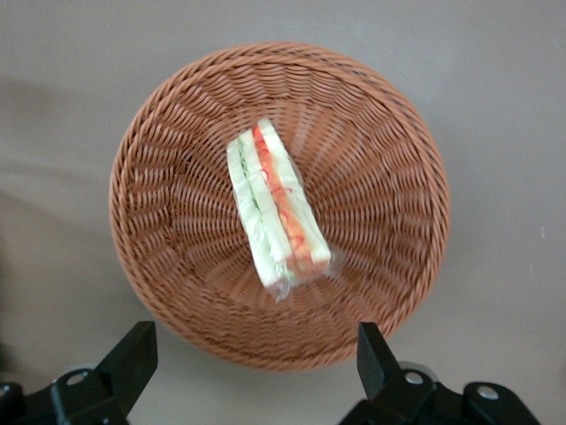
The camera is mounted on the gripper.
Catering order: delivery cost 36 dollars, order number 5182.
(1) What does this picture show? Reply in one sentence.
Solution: A wrapped sandwich lies in a round woven basket on a plain grey surface, with two black gripper fingers at the bottom of the view.
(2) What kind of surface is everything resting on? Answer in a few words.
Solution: A plain, smooth grey surface.
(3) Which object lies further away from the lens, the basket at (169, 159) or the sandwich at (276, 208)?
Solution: It would be the basket.
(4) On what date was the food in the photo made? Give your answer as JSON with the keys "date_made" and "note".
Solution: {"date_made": null, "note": "The photo can't show when the food was made."}
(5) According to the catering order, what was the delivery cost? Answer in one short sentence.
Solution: The delivery cost was 36 dollars.
